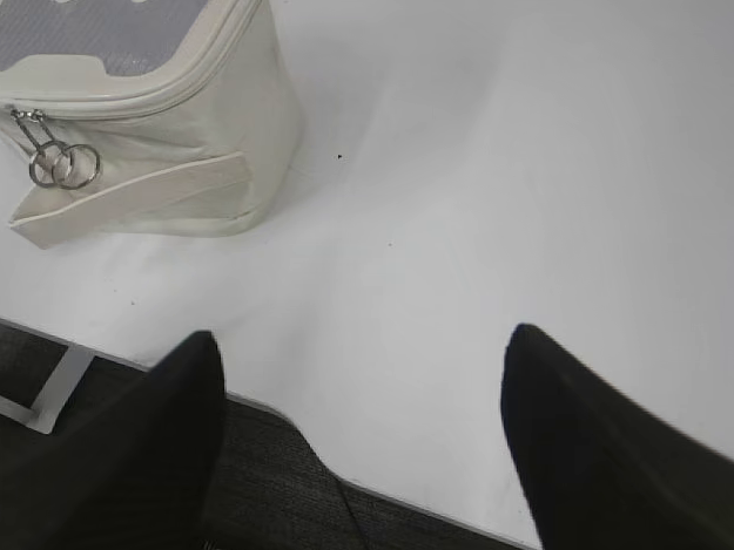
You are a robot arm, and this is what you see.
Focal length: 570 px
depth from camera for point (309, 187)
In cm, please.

43.0 cm.

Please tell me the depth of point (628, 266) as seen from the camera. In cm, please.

37.0 cm.

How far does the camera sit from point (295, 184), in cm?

43.2 cm.

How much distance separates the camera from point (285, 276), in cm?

39.5 cm.

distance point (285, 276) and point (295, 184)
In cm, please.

7.8 cm.

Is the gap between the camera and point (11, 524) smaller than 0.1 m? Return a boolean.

True

